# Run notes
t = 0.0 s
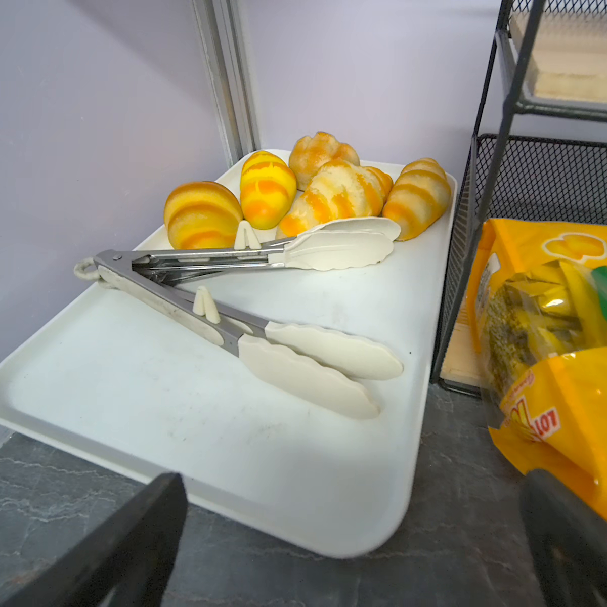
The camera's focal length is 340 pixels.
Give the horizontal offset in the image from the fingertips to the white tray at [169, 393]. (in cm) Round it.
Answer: left: 11
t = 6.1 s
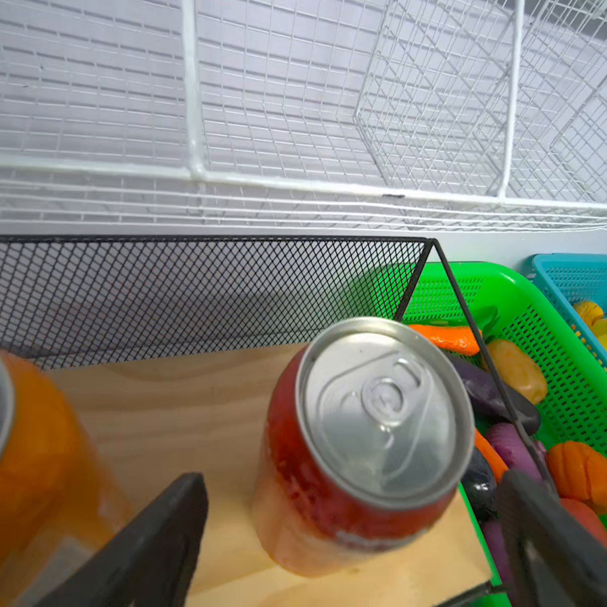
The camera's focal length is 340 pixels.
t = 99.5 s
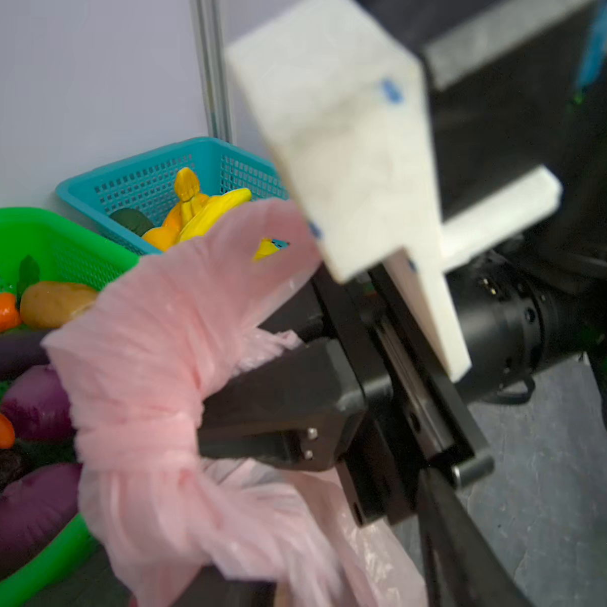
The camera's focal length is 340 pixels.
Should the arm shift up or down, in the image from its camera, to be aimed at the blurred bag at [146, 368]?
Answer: up
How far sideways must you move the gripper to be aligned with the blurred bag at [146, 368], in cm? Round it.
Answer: left: 4
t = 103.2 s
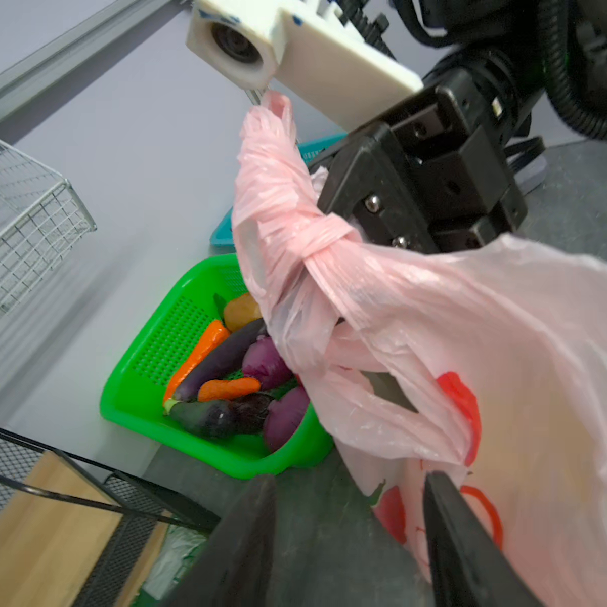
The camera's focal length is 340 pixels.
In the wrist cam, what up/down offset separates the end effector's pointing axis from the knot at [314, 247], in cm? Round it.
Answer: up: 5
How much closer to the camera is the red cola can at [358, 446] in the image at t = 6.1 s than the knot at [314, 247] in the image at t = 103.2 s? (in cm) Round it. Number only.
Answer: 3
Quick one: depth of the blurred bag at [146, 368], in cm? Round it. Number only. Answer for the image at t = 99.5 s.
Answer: 7
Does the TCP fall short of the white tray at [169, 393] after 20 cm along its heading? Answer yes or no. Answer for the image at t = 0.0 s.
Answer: No
